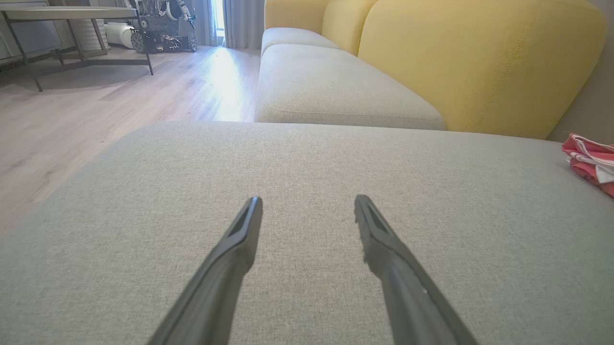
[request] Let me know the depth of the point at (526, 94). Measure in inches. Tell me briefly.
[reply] That's 23.4 inches.
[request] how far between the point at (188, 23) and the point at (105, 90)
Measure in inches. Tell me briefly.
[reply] Best guess: 67.6 inches.
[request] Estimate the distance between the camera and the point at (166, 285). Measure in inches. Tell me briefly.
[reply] Looks like 7.1 inches.
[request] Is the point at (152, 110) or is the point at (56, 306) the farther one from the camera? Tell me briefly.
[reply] That would be the point at (152, 110).
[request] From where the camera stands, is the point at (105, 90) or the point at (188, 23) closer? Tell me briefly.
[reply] The point at (105, 90), it seems.
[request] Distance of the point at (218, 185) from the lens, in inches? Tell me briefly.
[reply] It's about 10.8 inches away.
